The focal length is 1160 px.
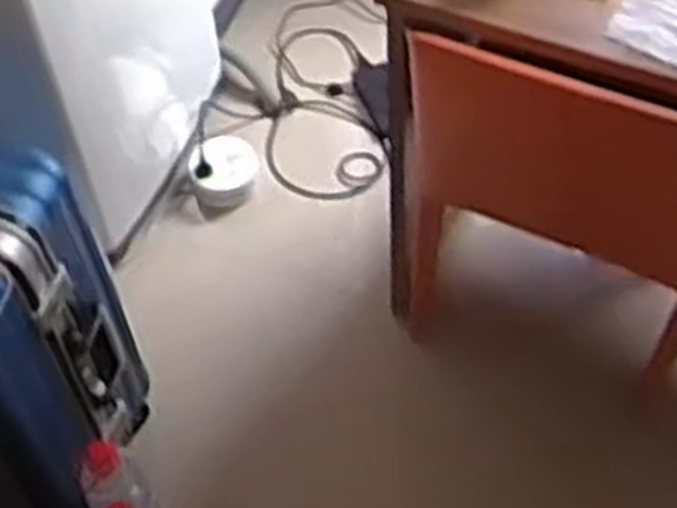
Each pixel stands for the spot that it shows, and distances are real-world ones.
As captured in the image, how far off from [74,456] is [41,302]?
0.338 m

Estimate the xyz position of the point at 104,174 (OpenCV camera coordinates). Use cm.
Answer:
(-41.7, -14.2, 205.6)

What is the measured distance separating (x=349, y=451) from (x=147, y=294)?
0.515m

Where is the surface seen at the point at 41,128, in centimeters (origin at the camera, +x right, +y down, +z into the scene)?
(-45.5, -19.2, 176.0)

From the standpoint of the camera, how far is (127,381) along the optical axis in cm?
176.8

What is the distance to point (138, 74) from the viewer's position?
7.488 feet

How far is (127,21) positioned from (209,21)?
159 millimetres

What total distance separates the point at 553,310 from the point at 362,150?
0.645m

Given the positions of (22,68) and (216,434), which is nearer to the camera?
(22,68)

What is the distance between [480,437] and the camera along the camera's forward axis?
7.059 feet

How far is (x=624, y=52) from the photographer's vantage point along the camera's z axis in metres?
1.346

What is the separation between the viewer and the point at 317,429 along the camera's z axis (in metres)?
2.376

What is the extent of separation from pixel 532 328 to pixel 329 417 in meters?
0.632

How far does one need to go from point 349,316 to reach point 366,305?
0.148ft

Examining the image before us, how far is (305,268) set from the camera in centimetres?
228.8

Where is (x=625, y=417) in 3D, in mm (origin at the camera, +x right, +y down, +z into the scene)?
(459, 259, 1884)

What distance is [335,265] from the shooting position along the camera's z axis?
89.66 inches

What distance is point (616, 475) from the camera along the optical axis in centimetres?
195.6

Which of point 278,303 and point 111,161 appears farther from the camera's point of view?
point 278,303

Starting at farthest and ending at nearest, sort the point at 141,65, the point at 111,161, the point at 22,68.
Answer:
the point at 141,65 → the point at 111,161 → the point at 22,68

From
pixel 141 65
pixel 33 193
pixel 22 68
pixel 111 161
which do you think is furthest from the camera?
pixel 141 65

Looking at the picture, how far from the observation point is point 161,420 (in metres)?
2.376
